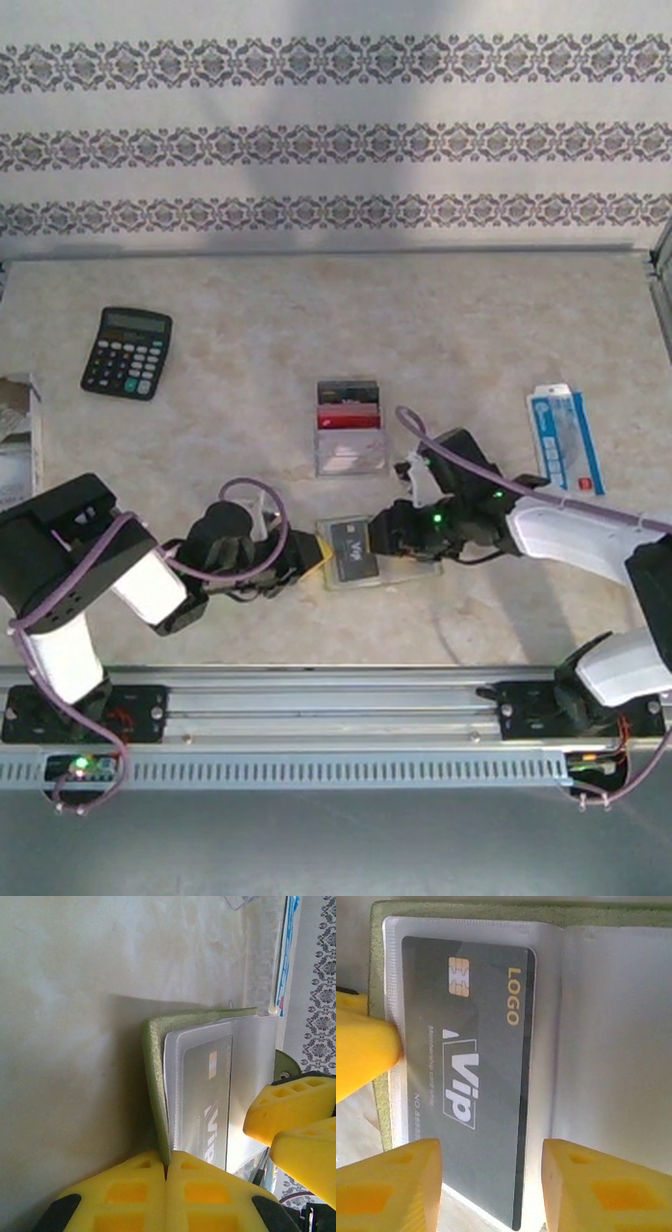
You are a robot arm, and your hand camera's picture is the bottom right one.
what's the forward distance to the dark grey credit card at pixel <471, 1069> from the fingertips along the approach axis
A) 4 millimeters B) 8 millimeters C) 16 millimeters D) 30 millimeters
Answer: D
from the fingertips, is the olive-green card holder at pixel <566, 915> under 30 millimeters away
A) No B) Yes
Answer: A
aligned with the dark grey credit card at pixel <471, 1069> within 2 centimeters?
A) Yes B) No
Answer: A
